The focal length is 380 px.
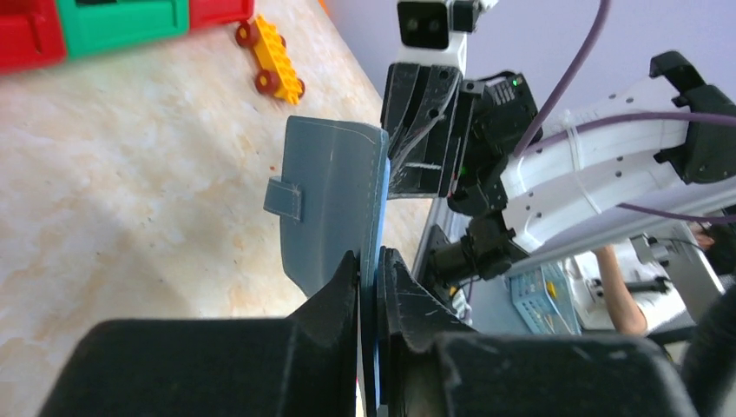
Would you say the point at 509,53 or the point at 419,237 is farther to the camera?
the point at 509,53

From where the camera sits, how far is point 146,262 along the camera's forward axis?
25.5cm

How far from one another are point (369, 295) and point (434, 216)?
60.9 centimetres

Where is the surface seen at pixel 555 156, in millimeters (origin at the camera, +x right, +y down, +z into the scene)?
(188, -54, 389)

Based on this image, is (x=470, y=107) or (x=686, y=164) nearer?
(x=470, y=107)

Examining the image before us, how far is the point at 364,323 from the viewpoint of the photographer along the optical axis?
0.366ft

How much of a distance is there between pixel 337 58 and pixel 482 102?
0.389 meters

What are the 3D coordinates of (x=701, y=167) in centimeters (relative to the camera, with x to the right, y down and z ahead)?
(33.1, -4.2, 37.5)

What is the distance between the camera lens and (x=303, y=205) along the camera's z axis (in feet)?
0.609

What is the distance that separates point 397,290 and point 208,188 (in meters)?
0.269

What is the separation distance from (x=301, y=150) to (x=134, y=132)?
184mm

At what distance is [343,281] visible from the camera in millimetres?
106

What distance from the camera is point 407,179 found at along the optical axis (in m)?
0.276

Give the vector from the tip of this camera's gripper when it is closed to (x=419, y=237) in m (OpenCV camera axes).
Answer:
(0.076, 0.030, 0.483)

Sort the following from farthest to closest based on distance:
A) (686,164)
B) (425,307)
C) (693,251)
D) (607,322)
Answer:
(607,322)
(693,251)
(686,164)
(425,307)

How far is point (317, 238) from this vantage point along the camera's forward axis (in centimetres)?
17.6

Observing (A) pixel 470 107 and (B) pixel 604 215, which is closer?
(A) pixel 470 107

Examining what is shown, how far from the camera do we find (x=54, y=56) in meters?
0.229

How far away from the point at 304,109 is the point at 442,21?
26.0 centimetres

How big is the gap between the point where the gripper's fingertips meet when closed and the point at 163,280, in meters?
0.186

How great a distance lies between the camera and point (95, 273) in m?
0.228

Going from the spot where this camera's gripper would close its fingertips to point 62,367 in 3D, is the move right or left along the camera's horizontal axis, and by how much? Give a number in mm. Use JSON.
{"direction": "left", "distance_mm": 26}

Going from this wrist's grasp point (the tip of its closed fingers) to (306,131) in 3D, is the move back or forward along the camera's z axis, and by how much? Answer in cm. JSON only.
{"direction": "forward", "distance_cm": 3.2}

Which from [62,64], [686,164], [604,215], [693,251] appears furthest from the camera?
[693,251]

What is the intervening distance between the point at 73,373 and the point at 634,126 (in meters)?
0.444

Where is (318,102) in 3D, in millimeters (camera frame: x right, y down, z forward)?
(-80, -153, 542)

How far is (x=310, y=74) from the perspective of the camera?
0.558 meters
